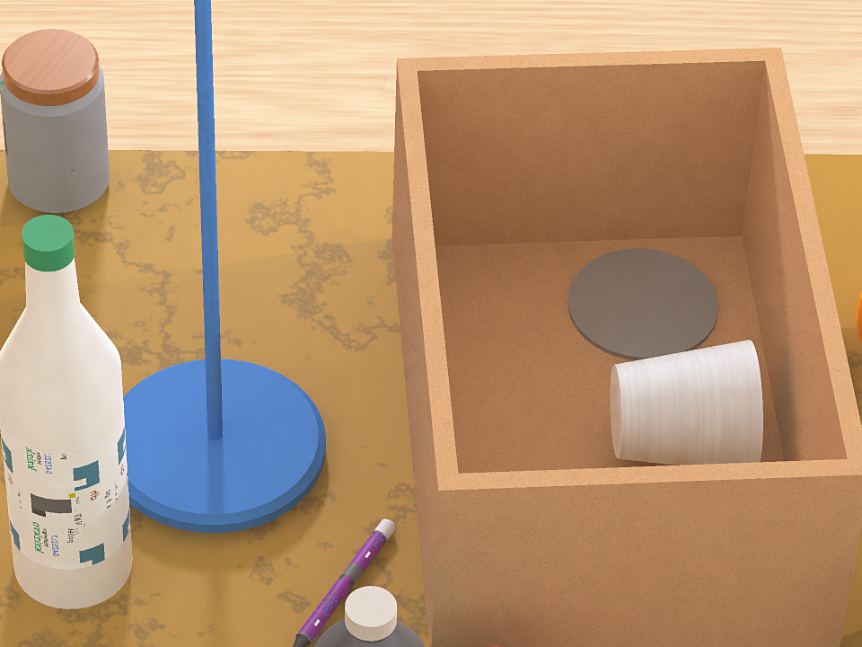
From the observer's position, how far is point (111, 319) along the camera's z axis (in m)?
2.334

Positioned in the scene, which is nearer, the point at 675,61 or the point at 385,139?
the point at 675,61

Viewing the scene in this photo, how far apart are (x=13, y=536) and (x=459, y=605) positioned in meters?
0.288

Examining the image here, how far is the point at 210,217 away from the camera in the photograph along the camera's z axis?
2.101 meters

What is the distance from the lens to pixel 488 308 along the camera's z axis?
2.346 meters

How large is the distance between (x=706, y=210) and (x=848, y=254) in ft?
0.353

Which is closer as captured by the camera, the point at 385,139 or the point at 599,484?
the point at 599,484

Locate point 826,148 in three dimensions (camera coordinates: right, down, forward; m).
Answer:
(0.390, -0.172, 3.349)

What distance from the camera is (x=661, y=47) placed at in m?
3.445

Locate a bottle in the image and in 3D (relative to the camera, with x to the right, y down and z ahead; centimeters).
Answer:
(63, 435), at (-22.1, 6.7, 203.8)

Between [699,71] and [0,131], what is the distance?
1.212 meters

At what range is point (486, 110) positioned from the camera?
7.529 feet

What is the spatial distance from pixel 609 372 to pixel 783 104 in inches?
8.60

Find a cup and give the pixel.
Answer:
(689, 407)

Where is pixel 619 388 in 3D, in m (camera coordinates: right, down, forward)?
(0.122, 0.042, 2.204)

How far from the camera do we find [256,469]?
2220mm

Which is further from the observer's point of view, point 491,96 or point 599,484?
point 491,96

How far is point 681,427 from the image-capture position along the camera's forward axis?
2193mm

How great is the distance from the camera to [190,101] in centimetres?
337.0
